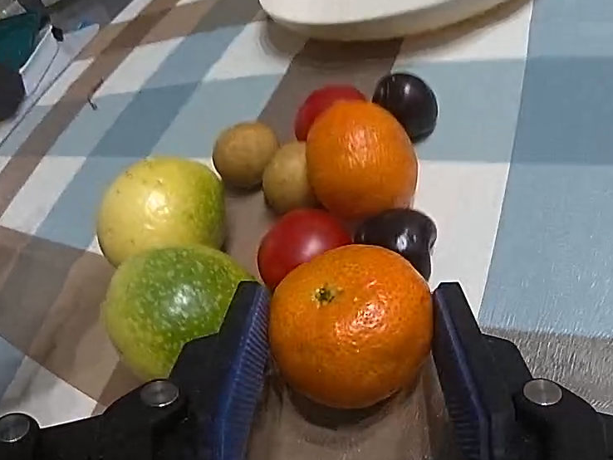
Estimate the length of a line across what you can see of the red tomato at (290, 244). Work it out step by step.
Actual span ≈ 2.9 cm
Endpoints: (258, 264), (335, 217)
Span in pixels = √((335 − 258)² + (264 − 217)²) = 90 px
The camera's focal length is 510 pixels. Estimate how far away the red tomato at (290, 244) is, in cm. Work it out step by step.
Distance = focal length × actual span / span in pixels = 510 × 2.9 / 90 = 16.4 cm
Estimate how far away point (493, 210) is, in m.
0.169
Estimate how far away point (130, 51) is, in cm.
40.9
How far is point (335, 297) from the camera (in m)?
0.110
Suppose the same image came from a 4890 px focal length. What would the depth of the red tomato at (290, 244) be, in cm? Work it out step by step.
Distance = focal length × actual span / span in pixels = 4890 × 2.9 / 90 = 157.6 cm
